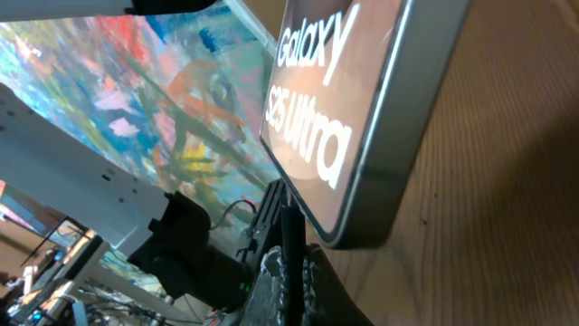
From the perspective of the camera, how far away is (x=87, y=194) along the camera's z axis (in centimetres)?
27.2

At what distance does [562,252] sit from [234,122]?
894 millimetres

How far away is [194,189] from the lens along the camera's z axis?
1.374 m

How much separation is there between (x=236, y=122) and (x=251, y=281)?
69.2 cm

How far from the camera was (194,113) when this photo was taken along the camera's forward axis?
1016 mm

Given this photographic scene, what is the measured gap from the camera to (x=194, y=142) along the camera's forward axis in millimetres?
1128

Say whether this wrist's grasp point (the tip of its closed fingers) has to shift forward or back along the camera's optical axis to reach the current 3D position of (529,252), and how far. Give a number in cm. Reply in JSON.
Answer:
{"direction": "forward", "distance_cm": 11.8}

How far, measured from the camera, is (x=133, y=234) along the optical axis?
29.2 centimetres

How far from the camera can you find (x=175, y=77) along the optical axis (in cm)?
92.1

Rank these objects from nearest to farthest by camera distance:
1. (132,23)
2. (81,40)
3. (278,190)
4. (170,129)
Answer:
1. (278,190)
2. (132,23)
3. (81,40)
4. (170,129)

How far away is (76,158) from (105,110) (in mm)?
1013

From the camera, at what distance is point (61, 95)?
3.767ft

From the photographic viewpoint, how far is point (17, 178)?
0.246m

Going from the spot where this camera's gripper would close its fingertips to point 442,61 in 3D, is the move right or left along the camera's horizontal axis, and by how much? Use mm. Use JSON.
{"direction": "right", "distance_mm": 24}

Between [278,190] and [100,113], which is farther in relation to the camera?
[100,113]

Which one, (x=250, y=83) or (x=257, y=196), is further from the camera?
(x=257, y=196)

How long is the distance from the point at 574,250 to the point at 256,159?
3.125ft

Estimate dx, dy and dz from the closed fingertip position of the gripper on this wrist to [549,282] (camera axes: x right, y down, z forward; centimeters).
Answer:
(17.6, 4.6, 10.0)

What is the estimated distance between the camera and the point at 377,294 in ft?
0.895

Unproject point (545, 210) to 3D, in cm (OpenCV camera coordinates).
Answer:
(19.9, 3.8, 22.4)

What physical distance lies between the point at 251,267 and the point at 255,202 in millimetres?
918

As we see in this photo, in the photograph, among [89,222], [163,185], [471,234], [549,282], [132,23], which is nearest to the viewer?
[549,282]

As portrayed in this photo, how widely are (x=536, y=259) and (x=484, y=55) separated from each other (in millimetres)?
297

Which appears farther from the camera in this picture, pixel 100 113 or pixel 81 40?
pixel 100 113

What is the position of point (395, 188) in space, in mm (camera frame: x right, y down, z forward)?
(18, 5, 49)

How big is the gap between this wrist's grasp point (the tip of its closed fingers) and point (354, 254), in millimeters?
251

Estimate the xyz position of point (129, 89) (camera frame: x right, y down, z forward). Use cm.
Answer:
(-54.6, -25.1, 101.6)
